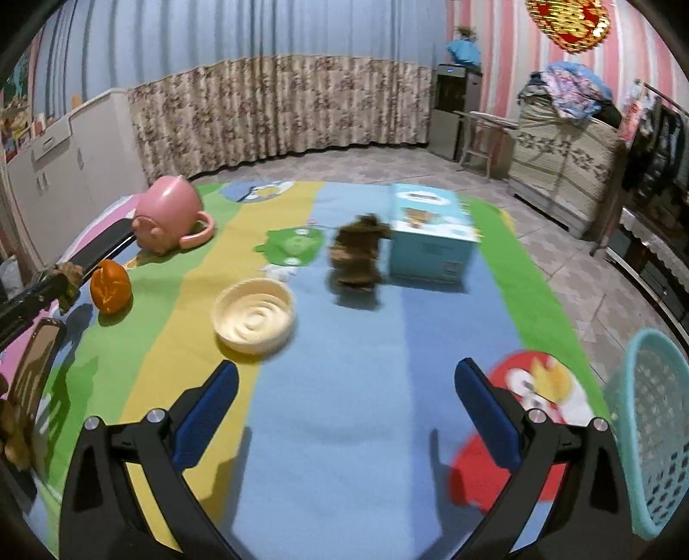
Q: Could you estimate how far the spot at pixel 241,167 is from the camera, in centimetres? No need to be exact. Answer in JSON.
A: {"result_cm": 203}
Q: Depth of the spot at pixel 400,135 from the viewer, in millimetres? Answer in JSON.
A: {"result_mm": 2463}
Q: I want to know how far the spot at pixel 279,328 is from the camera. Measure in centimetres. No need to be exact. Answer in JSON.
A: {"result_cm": 17}
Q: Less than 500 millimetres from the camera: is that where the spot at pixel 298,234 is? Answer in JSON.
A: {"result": true}
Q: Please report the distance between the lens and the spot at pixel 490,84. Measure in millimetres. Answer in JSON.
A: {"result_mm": 1757}
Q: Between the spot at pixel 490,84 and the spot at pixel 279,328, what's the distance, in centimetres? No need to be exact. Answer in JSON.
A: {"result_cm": 293}
